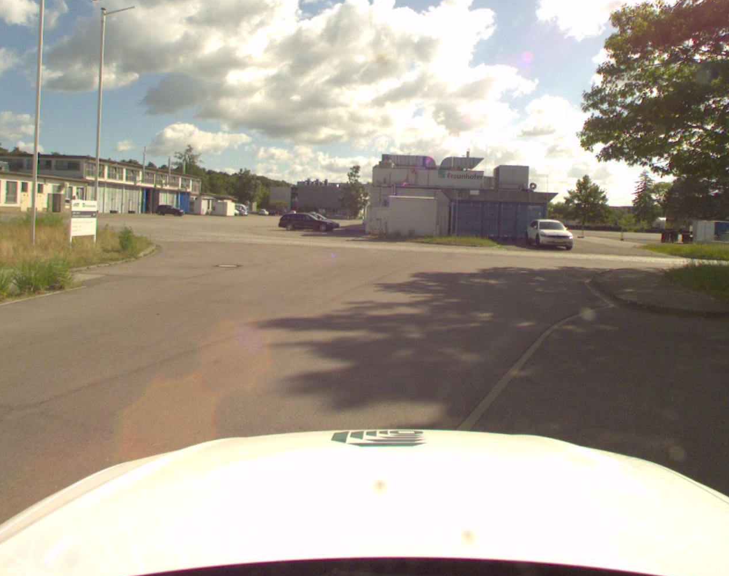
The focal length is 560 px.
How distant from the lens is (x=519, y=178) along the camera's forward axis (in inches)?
1637

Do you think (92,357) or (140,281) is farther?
(140,281)

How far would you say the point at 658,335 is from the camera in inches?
293

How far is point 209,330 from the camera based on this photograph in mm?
6861

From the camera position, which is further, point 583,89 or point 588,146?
point 588,146

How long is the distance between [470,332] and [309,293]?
11.5ft

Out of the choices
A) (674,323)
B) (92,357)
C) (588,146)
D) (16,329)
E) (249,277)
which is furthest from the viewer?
(588,146)

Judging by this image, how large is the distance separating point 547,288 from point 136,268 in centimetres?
926

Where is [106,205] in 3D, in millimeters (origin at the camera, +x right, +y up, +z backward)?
(-36325, 11528, -78425)

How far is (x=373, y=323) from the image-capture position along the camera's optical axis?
304 inches

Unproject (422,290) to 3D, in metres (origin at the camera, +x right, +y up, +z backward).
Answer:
(1.12, -0.01, -10.89)

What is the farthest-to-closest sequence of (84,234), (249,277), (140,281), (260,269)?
1. (84,234)
2. (260,269)
3. (249,277)
4. (140,281)

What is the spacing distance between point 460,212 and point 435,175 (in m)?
7.04

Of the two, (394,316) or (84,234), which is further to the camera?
(84,234)

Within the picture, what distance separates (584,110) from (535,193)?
18049 mm

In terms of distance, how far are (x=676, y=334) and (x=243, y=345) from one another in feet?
18.2

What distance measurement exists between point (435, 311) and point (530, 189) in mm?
34484

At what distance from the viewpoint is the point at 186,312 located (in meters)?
7.93

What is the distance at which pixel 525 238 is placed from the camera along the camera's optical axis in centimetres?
3635

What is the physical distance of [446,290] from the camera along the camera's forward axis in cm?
1097

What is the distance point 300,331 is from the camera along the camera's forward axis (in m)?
7.02

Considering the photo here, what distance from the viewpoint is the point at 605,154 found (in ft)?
61.2

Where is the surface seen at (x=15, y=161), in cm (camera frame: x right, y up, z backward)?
(-4579, 1639, -7247)
